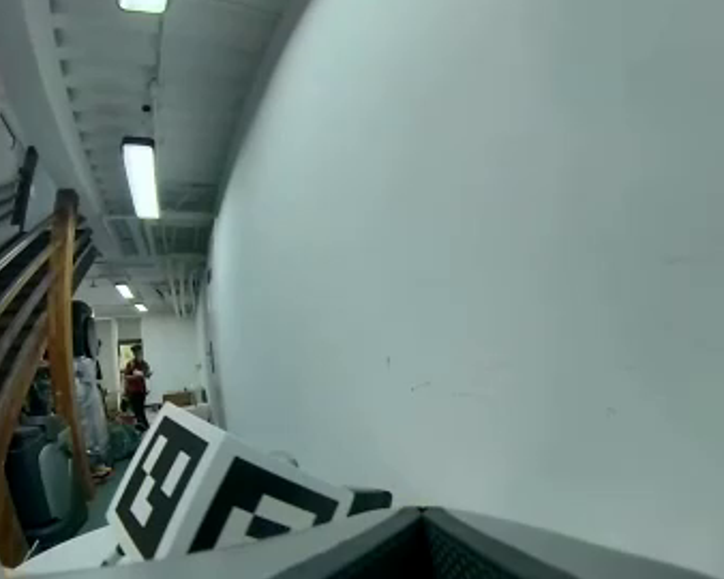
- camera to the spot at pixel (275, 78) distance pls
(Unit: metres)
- around 1.299 m
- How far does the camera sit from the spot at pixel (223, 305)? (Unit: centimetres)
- around 225.8 cm
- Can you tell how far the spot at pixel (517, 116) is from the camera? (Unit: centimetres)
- around 30.1 cm
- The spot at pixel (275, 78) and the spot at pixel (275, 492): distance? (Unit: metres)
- around 1.573 m
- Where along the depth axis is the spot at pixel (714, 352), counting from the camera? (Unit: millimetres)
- around 139 mm
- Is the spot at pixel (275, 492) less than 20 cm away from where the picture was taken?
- yes
